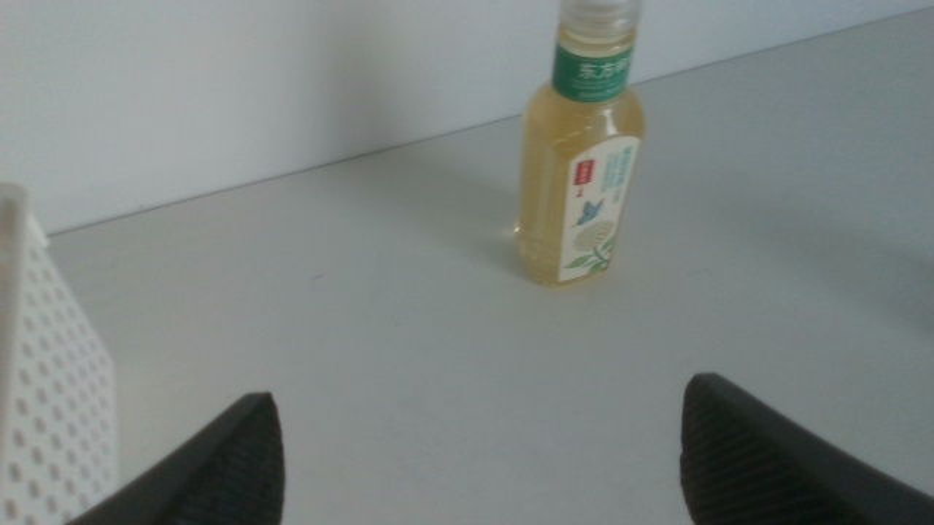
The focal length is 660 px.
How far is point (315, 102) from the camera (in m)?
0.502
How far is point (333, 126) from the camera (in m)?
0.524
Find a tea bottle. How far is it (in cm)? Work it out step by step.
Location: (580, 153)
Opposite edges: (523, 138), (640, 146)
Apparent size = sqrt((640 - 523)^2 + (146 - 138)^2) = 117 px
Actual size: about 6.3 cm
Distance from the camera = focal length * actual size / apparent size = 660 * 6.3 / 117 = 35.5 cm
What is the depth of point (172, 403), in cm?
41.0
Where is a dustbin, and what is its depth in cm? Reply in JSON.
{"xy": [43, 381], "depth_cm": 29.2}
